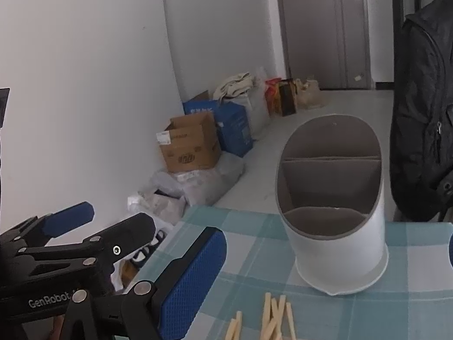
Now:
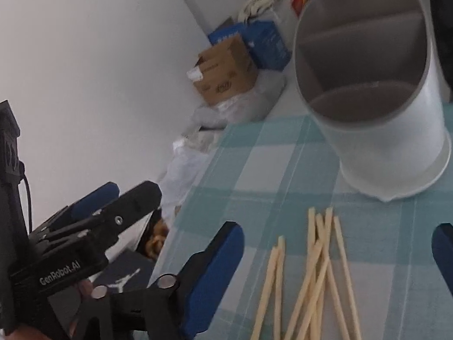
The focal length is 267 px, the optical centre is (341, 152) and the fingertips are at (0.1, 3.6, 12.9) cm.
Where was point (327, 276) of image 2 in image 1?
out of view
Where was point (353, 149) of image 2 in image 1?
[309, 253]
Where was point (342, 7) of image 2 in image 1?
[321, 138]
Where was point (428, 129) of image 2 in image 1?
[371, 244]
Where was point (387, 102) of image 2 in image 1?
[343, 223]
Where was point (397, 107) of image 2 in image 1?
[350, 229]
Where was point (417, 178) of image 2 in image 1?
[358, 281]
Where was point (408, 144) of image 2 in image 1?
[354, 255]
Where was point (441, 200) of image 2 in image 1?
[376, 299]
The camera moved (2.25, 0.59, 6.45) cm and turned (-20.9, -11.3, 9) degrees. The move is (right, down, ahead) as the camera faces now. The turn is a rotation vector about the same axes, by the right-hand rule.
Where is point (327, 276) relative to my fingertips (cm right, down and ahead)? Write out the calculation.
Same point in image 1: out of view, so can't triangulate
Depth by eye ~ 22.1 cm
Right of the camera ~ -1.3 cm
Down from the camera ~ 11.0 cm
From the fingertips = (right, down, depth) - fingertips = (-1.3, 11.0, 22.1) - (0.1, 3.6, 12.9) = (-1.4, 7.4, 9.2) cm
Would the fingertips close on that exact spot? no
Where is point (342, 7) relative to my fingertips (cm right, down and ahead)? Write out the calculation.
Same point in image 1: (321, 138)
Lens distortion: too large to triangulate
Depth by eye ~ 21.4 cm
Right of the camera ~ 0.1 cm
Down from the camera ~ -13.0 cm
From the fingertips = (right, down, depth) - fingertips = (0.1, -13.0, 21.4) - (0.1, 3.6, 12.9) = (0.0, -16.6, 8.5) cm
Would the fingertips close on that exact spot? no
